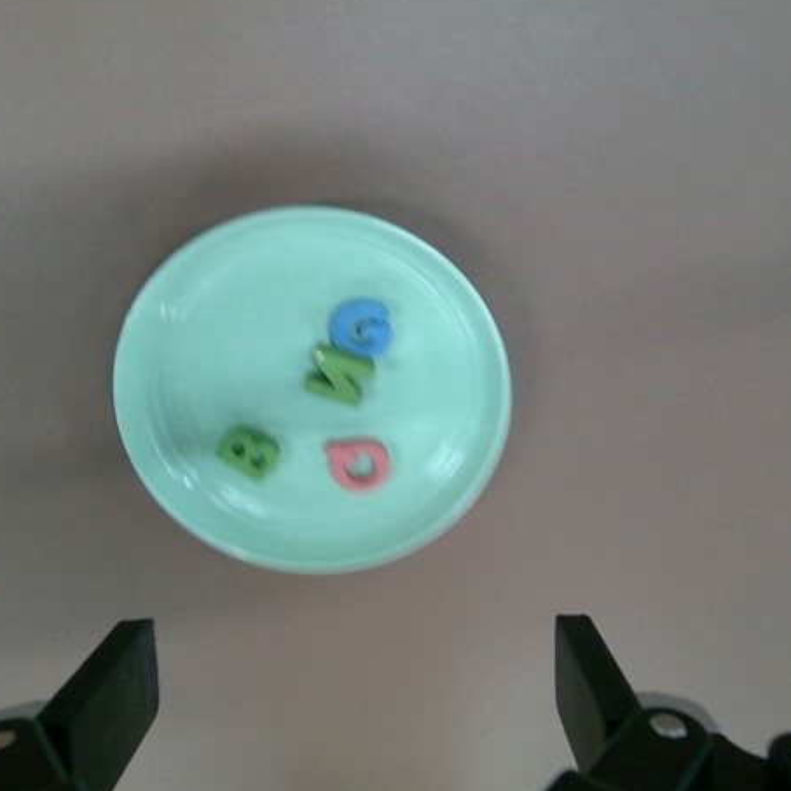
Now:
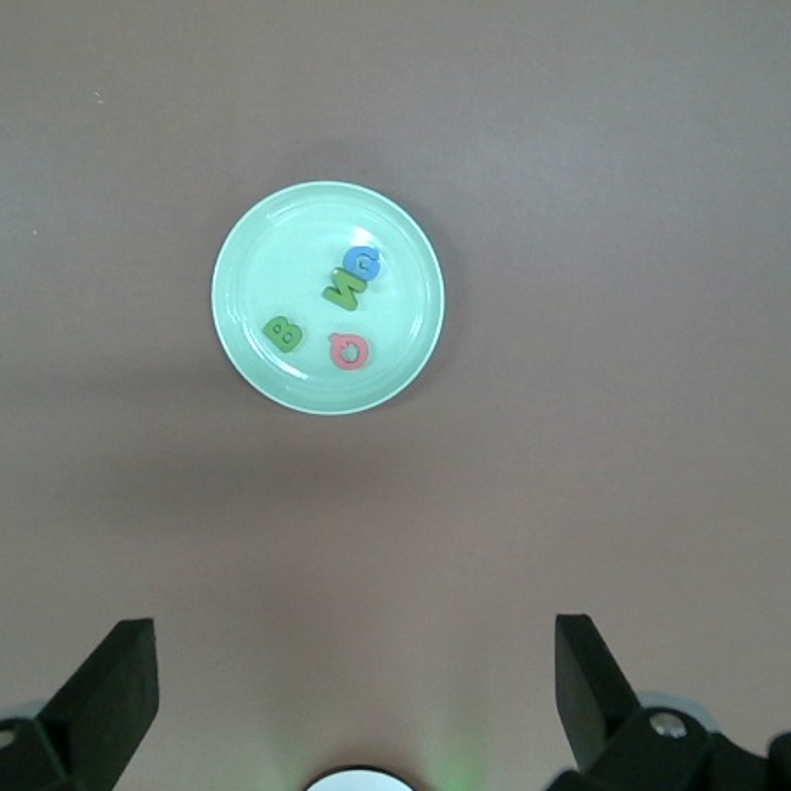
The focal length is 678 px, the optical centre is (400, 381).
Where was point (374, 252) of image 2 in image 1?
[379, 308]
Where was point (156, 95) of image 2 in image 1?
out of view
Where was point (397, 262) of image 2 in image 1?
[420, 317]
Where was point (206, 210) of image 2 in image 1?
[78, 273]
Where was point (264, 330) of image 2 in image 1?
[216, 452]
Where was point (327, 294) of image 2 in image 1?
[310, 385]
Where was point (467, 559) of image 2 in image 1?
hidden
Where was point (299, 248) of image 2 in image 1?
[251, 317]
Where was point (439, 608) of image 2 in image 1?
[525, 756]
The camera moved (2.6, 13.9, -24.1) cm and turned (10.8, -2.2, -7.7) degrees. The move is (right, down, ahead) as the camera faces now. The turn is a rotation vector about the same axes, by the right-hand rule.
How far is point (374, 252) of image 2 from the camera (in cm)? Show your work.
In image 1: (379, 308)
Lens distortion: small
Corrected for the turn = (379, 308) rotated by (-10.8, 2.2, 7.7) degrees = (406, 435)
Disparity in y = 435 - 252 = 183 px
Pixels from centre = 435 - 381 = 54 px
Depth = (focal length * move down - pixels from centre * move ahead) / disparity = (678 * 13.9 - 54 * (-24.1)) / 183 = (9424.2 - (-1301.4)) / 183 = 10725.6 / 183 = 58.6 cm
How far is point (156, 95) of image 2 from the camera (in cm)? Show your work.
In image 1: out of view, so can't triangulate
Depth ~ 57.0 cm
